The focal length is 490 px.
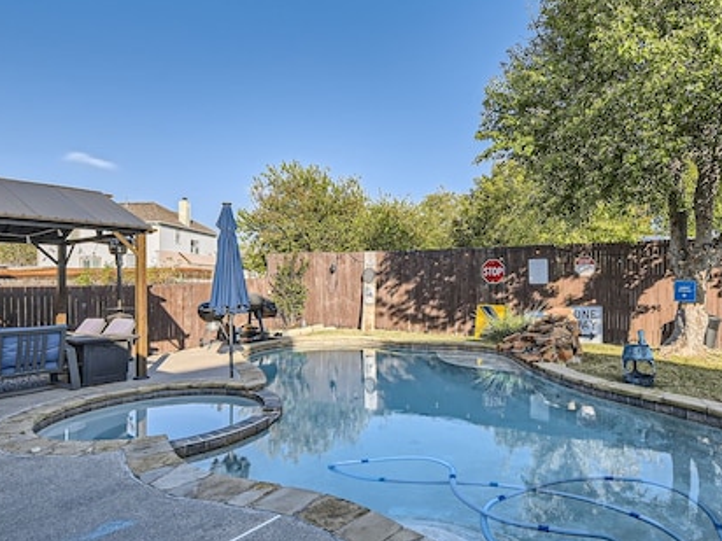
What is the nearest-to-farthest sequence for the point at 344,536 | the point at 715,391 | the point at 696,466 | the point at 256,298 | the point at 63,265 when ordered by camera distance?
the point at 344,536, the point at 696,466, the point at 715,391, the point at 63,265, the point at 256,298

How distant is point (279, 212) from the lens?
71.2 ft

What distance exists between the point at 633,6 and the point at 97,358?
30.1 feet

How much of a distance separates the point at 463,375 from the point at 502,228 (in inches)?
422

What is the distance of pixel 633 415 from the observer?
5474mm

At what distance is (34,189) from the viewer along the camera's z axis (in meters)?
7.81

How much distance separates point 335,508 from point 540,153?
773 cm

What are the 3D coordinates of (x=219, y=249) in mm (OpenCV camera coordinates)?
(-2181, -324, 8187)

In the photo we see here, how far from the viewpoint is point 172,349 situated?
11.8 metres

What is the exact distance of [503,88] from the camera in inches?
358

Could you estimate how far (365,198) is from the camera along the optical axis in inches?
908

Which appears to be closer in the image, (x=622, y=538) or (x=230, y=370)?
(x=622, y=538)

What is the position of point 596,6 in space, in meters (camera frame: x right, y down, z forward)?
(3.73, -4.16, 7.34)

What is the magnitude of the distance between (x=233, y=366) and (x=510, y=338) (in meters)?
5.35

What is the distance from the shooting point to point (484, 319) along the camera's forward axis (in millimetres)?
11909

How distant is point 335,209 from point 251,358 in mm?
12165

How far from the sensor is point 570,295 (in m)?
10.8

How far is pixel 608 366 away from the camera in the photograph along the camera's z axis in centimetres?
753

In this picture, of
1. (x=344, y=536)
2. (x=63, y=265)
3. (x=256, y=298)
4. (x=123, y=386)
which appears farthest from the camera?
(x=256, y=298)

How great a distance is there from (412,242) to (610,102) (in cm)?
1456

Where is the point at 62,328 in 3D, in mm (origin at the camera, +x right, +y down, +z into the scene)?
(-3765, 755, 6850)

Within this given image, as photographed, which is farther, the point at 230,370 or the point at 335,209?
the point at 335,209

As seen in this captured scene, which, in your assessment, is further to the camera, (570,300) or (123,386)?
(570,300)
